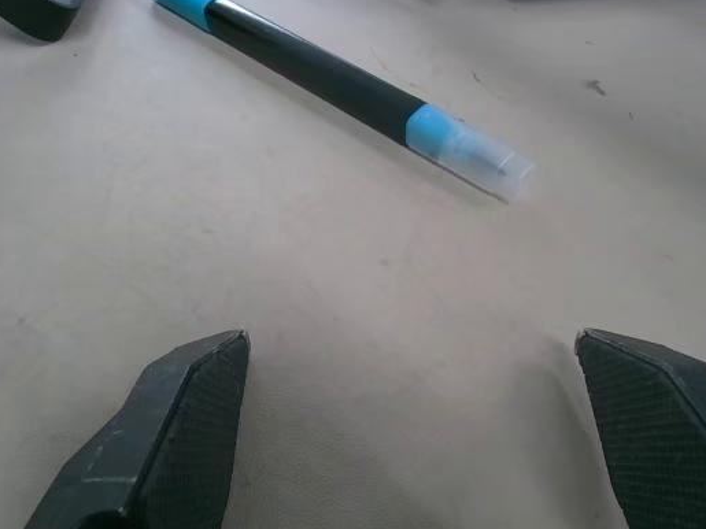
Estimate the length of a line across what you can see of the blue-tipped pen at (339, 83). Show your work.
Actual size ≈ 1.2 cm
Endpoints: (329, 102), (351, 64)
Size in pixels = √((351 - 329)² + (102 - 64)²) = 44 px
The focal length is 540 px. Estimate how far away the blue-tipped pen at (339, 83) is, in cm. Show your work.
Distance = focal length · actual size / size in pixels = 540 · 1.2 / 44 = 14.7 cm
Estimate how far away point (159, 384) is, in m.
0.074
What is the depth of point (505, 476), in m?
0.096
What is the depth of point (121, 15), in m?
0.165
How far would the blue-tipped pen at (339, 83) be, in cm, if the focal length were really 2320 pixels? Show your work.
Distance = focal length · actual size / size in pixels = 2320 · 1.2 / 44 = 63.3 cm
